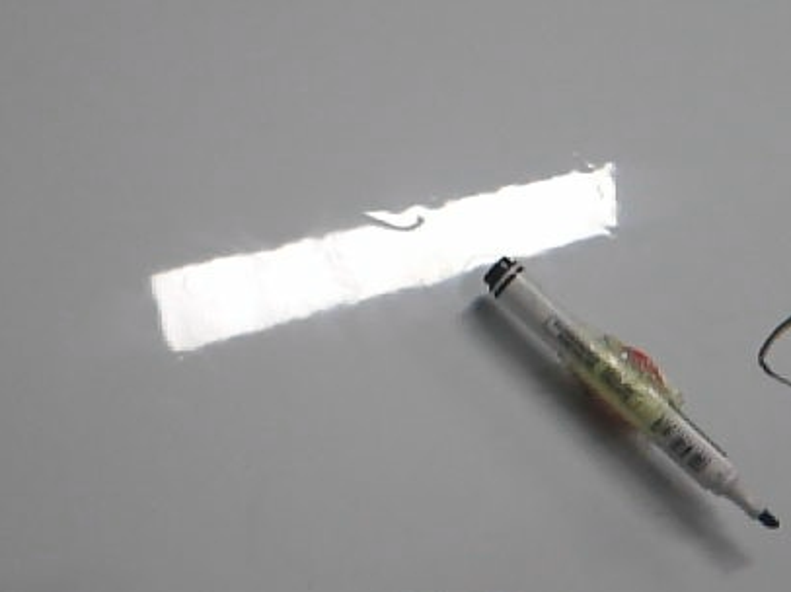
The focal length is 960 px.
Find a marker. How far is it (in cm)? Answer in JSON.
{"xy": [612, 370], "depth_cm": 34.1}
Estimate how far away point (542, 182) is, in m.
0.384
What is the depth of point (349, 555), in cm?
32.3
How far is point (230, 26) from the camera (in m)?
0.364
